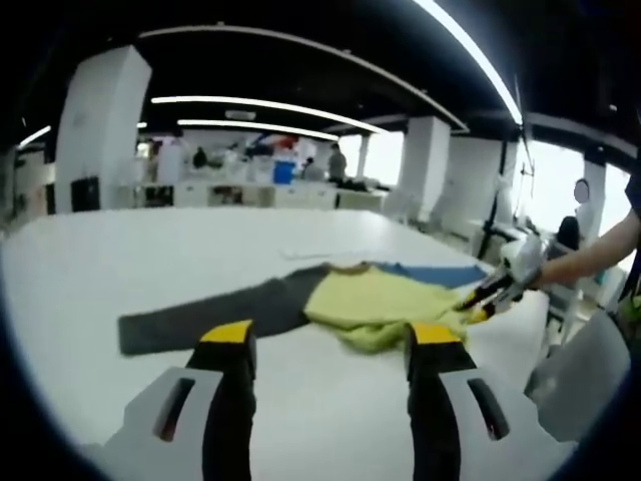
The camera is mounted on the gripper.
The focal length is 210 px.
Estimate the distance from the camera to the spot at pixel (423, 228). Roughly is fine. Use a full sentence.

The spot at pixel (423, 228) appears at a camera distance of 377 centimetres.

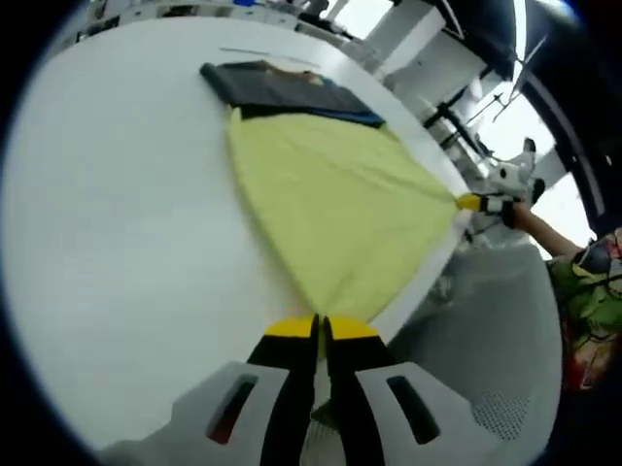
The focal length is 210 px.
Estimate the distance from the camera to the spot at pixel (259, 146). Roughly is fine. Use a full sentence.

The spot at pixel (259, 146) appears at a camera distance of 19 centimetres.

